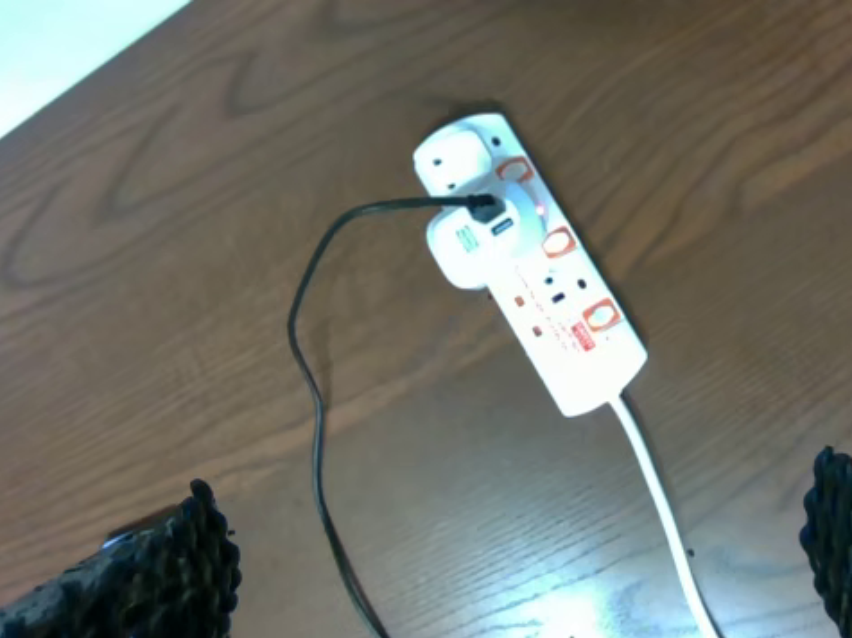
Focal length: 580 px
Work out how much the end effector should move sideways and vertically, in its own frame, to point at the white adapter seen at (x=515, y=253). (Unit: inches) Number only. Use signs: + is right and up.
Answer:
(0.3, -1.4)
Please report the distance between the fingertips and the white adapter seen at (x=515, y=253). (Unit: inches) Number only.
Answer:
10.3
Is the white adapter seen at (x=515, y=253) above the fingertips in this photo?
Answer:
yes
